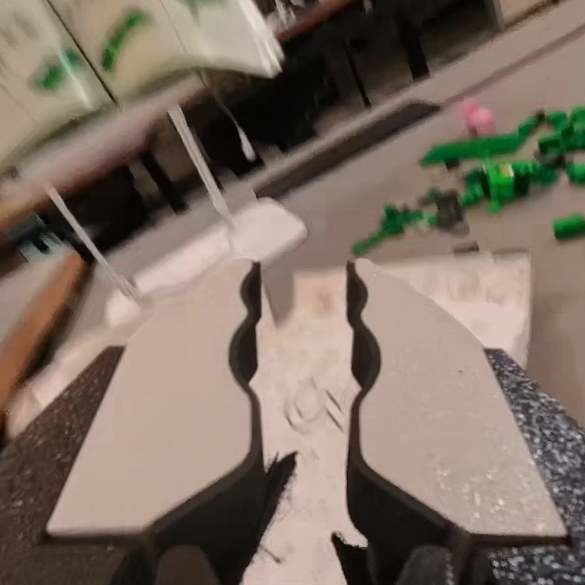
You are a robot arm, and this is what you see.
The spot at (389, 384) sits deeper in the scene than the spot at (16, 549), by 2.4 centimeters.
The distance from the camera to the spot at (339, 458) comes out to 19.9 centimeters.
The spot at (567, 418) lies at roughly 7.8 centimeters from the camera.
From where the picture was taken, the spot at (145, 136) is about 172.9 centimeters away.
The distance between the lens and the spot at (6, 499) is 6.7 centimeters.
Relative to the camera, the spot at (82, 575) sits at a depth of 5.8 centimeters.
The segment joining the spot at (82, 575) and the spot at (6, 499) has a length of 1.8 centimeters.
